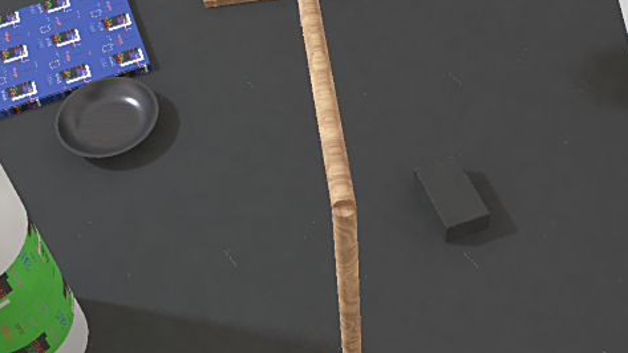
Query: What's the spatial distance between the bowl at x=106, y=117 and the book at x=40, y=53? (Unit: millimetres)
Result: Approximately 113 millimeters
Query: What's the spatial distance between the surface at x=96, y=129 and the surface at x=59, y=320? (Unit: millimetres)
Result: Approximately 233 millimeters
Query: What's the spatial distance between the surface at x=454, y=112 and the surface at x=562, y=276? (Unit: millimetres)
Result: Approximately 181 millimeters
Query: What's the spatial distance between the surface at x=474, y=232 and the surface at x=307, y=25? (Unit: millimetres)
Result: Approximately 445 millimeters
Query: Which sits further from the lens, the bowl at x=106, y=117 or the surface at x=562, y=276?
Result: The bowl at x=106, y=117
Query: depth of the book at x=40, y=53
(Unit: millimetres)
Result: Approximately 866 millimeters
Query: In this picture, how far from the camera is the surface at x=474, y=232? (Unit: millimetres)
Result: Approximately 729 millimeters
